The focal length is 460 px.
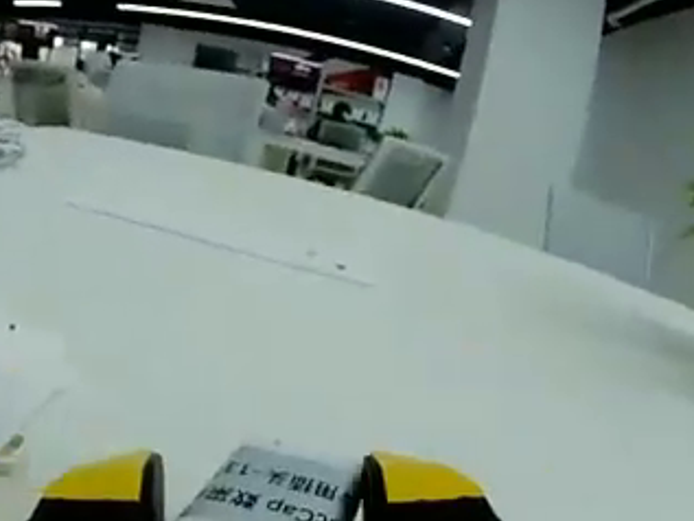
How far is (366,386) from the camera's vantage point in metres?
0.225

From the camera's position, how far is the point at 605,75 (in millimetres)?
3146

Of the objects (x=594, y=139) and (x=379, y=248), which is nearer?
(x=379, y=248)

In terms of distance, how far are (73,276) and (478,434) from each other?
0.238 meters

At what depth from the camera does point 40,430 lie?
0.404 feet

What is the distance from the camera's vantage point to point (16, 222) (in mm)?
284

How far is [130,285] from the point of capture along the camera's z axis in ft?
0.824

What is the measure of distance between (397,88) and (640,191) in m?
2.762

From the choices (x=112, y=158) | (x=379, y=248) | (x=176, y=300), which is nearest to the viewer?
(x=176, y=300)

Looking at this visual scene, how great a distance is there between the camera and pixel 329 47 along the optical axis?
440.6cm

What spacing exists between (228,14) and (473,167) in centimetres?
324.7

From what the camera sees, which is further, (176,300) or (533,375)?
(533,375)

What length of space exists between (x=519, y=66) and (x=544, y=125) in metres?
0.364

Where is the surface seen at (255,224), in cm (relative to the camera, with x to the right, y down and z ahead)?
(-9.4, -3.7, 46.9)

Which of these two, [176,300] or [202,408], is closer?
[202,408]

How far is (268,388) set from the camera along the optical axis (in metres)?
0.197

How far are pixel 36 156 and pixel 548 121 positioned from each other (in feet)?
8.556

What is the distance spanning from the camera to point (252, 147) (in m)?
1.123

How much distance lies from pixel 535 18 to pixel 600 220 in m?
1.761

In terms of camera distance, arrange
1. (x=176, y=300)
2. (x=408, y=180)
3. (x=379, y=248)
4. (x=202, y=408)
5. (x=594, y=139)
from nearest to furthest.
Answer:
1. (x=202, y=408)
2. (x=176, y=300)
3. (x=379, y=248)
4. (x=408, y=180)
5. (x=594, y=139)

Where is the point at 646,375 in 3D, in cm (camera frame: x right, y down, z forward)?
(29.0, 10.5, 36.3)

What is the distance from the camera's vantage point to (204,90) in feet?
3.542

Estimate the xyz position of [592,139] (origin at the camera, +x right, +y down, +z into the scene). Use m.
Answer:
(1.945, -0.919, 3.166)
